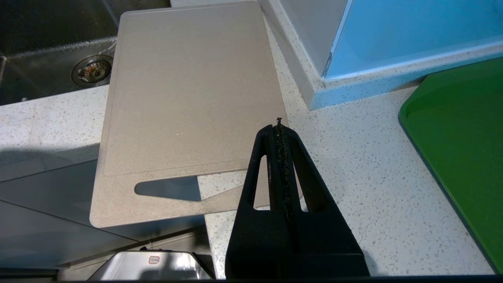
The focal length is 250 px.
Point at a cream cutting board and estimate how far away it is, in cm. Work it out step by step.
Location: (188, 83)
Endpoints: (103, 120), (284, 104)
Span in pixels = √((284 − 103)² + (120 − 104)²) = 182 px
Real span ≈ 25.1 cm
Depth = focal length × real span / span in pixels = 250 × 25.1 / 182 = 34.5 cm
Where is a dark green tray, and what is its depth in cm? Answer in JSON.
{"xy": [459, 145], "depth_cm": 31.6}
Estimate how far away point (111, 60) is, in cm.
68.4
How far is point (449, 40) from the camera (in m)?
0.310
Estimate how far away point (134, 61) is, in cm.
39.1
